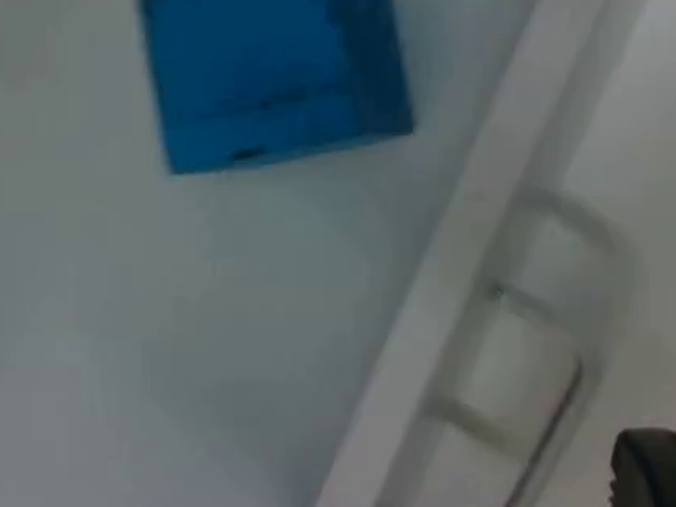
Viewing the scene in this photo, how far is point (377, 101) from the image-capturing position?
9.24 inches

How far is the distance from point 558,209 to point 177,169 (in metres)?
0.10

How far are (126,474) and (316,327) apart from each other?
0.277 feet

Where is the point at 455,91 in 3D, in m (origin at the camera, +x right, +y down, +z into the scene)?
(0.031, -0.043, 0.262)

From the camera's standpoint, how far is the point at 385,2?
25.9cm

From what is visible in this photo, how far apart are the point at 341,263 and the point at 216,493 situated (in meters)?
0.08

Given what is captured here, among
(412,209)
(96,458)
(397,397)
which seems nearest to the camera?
(397,397)

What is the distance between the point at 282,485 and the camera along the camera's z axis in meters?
0.29

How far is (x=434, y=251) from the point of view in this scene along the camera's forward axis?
0.711 ft

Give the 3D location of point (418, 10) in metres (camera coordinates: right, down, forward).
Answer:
(0.022, -0.066, 0.266)

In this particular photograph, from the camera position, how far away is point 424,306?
0.22 metres

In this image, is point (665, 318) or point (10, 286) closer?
point (665, 318)

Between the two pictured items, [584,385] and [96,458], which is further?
[96,458]

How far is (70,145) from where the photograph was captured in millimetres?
316

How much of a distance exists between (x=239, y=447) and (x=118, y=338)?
0.179ft

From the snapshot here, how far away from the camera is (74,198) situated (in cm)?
31.7

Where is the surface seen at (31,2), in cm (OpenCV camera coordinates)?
(-9.9, -8.1, 31.2)

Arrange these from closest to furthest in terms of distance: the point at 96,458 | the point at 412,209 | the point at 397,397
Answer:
the point at 397,397
the point at 412,209
the point at 96,458

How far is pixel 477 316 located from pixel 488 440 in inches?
1.28

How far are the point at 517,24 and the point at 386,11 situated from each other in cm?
3.4

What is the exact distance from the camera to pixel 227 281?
0.961 feet

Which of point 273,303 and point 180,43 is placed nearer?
point 180,43

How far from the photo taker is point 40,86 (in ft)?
1.03
